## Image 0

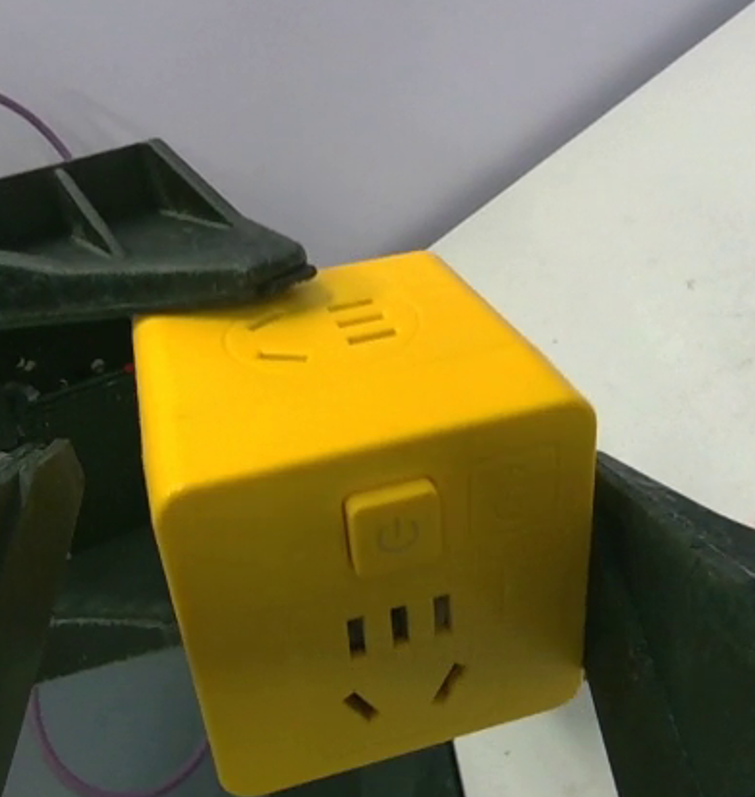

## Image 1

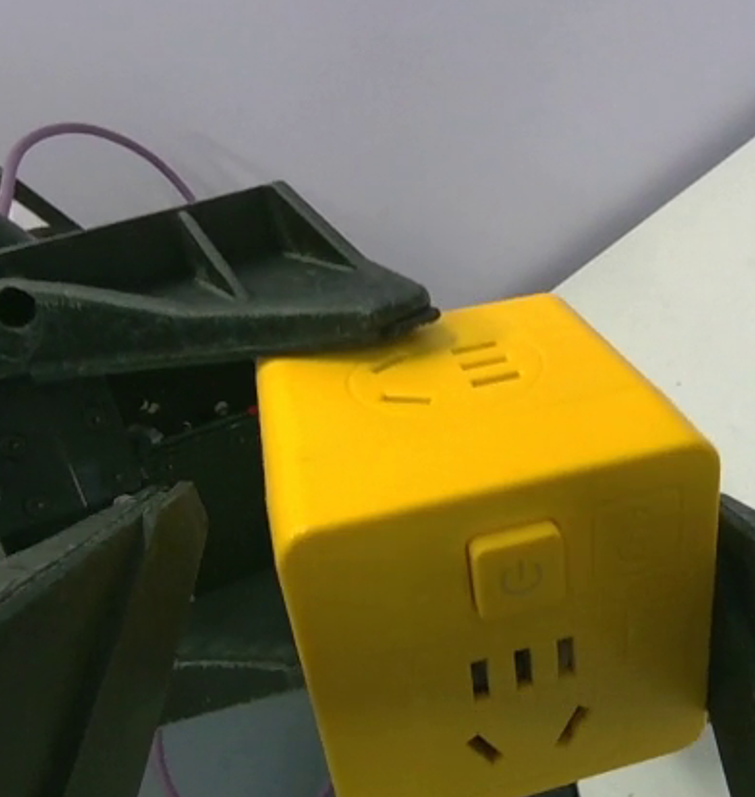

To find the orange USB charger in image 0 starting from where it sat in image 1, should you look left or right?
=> left
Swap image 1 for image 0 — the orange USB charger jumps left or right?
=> left
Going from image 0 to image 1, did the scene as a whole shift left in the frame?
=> no
